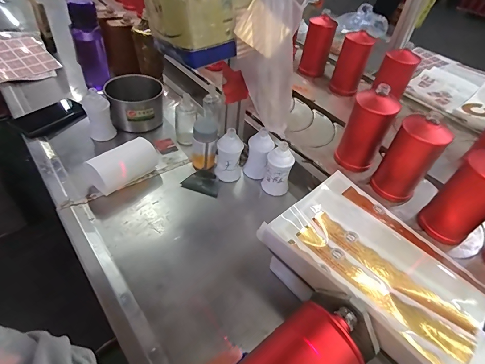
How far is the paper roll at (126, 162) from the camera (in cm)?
64.1
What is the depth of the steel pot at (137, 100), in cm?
78.5
